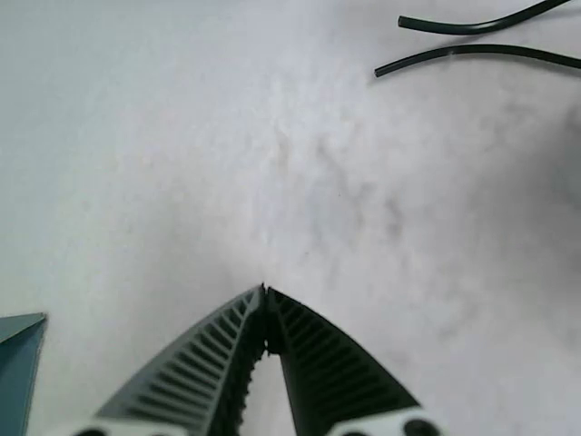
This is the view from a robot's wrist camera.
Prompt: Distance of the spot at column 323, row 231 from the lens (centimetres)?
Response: Looks like 19.2 centimetres.

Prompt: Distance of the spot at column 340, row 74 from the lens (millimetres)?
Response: Somewhere near 224 millimetres.

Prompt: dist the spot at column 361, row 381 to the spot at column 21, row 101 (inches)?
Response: About 12.7 inches, straight-line.

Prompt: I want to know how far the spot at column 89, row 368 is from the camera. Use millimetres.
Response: 201 millimetres, roughly.

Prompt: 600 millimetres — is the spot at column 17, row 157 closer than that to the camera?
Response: yes

